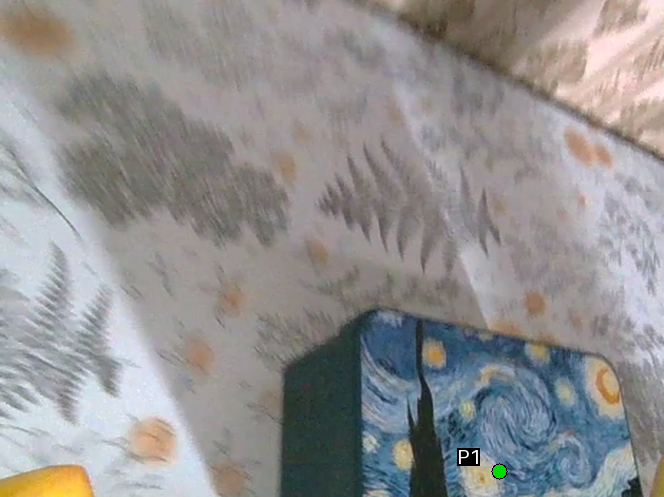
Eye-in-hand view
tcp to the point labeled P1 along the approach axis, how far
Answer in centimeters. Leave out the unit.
11.2
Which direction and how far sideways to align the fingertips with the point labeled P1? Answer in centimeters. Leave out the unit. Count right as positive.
5.8
